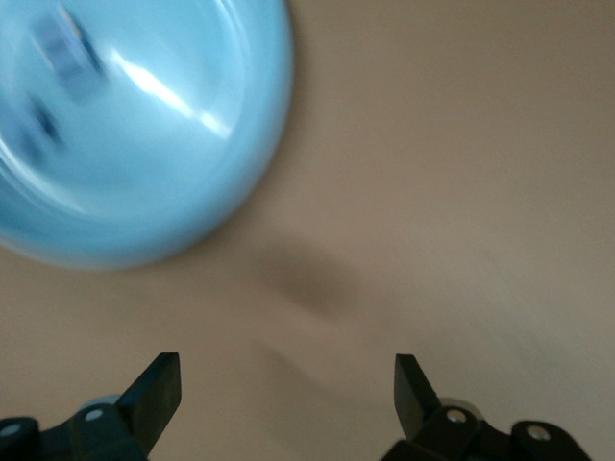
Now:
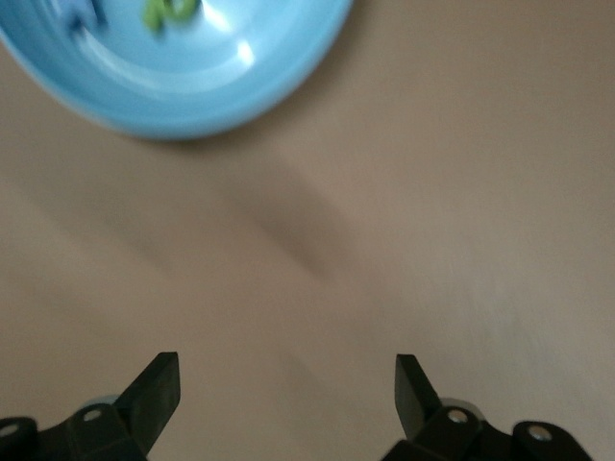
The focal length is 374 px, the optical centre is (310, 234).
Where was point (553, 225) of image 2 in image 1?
[544, 267]
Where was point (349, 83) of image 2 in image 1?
[299, 164]
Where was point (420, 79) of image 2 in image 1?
[371, 147]
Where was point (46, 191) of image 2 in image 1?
[7, 329]
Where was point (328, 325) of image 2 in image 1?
[328, 417]
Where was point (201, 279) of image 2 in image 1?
[185, 393]
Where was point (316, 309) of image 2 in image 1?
[313, 402]
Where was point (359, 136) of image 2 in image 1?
[321, 215]
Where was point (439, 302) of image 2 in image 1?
[442, 370]
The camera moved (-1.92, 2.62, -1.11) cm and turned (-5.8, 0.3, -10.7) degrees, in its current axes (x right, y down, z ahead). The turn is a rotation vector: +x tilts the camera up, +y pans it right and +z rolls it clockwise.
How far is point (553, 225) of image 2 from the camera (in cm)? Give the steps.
In image 1: (544, 267)
Lens distortion: small
Corrected for the turn = (544, 267) rotated by (5.8, -0.3, 10.7) degrees = (533, 271)
Disparity in y = 271 - 225 = 46 px
Pixels from centre = 271 - 234 = 37 px
Depth = (focal length × move down - pixels from centre × move ahead) / disparity = (374 × 2.62 - 37 × (-1.11)) / 46 = (979.88 - (-41.07)) / 46 = 1020.95 / 46 = 22.2 cm
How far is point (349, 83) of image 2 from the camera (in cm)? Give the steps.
In image 1: (299, 164)
Lens distortion: small
Corrected for the turn = (299, 164) rotated by (5.8, -0.3, 10.7) degrees = (314, 123)
Disparity in y = 123 - 83 = 40 px
Pixels from centre = 123 - 234 = -111 px
Depth = (focal length × move down - pixels from centre × move ahead) / disparity = (374 × 2.62 - (-111) × (-1.11)) / 40 = (979.88 - 123.21) / 40 = 856.67 / 40 = 21.4 cm
